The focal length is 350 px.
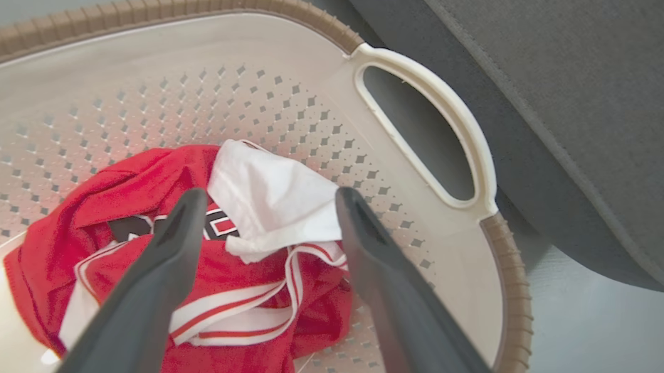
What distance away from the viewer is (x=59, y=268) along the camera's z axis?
0.620 feet

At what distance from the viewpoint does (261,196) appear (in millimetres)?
218

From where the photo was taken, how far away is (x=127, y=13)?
0.147 m

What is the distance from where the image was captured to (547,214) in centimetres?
33.1

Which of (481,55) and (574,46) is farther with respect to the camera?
(481,55)

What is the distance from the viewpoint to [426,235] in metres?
0.203

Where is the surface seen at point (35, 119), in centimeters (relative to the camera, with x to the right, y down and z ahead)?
(-15.2, -3.4, 15.6)

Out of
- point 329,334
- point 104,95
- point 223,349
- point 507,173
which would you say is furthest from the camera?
point 507,173

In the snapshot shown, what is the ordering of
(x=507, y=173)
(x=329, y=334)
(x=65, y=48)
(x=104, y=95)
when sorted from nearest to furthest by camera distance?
(x=65, y=48) → (x=104, y=95) → (x=329, y=334) → (x=507, y=173)

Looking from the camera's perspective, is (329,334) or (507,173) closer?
(329,334)

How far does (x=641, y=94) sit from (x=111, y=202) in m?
0.346

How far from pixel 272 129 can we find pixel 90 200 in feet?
0.420

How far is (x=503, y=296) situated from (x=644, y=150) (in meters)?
0.173

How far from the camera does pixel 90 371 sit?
52mm

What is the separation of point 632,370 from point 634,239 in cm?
26.9

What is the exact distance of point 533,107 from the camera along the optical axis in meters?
0.286

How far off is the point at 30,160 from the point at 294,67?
16.2 cm

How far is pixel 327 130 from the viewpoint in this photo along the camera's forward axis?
22.0 centimetres

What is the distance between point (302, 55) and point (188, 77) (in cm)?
7.2

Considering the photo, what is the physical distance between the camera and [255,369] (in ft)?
0.674

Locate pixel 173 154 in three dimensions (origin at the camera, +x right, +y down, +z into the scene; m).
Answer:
(-0.109, -0.022, 0.227)

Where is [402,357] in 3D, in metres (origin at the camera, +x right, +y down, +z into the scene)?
(0.012, 0.030, 0.064)

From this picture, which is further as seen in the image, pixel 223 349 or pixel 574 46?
pixel 574 46
